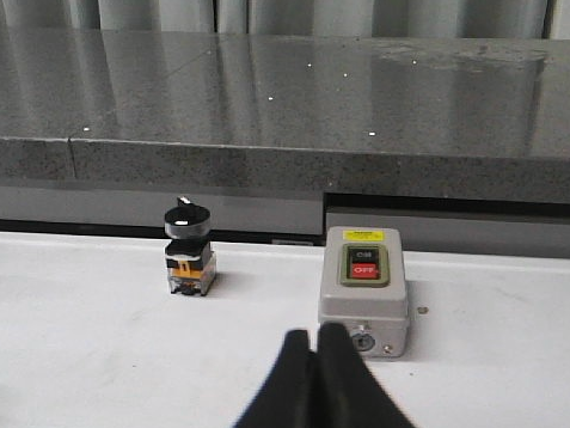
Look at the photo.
what is distance of the point at x=377, y=5 to the camera
About 106.7 cm
What's the camera's distance to the point at x=373, y=312?
About 37.8 cm
What's the camera's distance to the point at x=361, y=250?
About 42.3 cm
